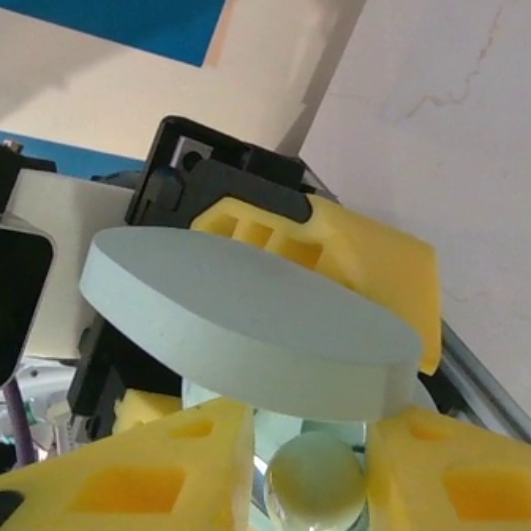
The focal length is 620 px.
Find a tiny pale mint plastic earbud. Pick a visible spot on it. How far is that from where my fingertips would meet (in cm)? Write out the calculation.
Where the fingertips would meet: at (312, 426), depth ≈ 9.4 cm
Tiny pale mint plastic earbud: at (315, 487), depth ≈ 8.8 cm
Forward = object depth - fingertip depth = 8.8 - 9.4 = -0.6 cm
Right of the fingertips ≈ 0.0 cm
Down from the fingertips ≈ 0.7 cm
Distance = √(forward² + right² + down²) = √((-0.6)² + 0.0² + 0.7²) = 0.9 cm
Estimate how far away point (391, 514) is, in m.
0.073
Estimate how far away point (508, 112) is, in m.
0.478
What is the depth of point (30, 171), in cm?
15.6
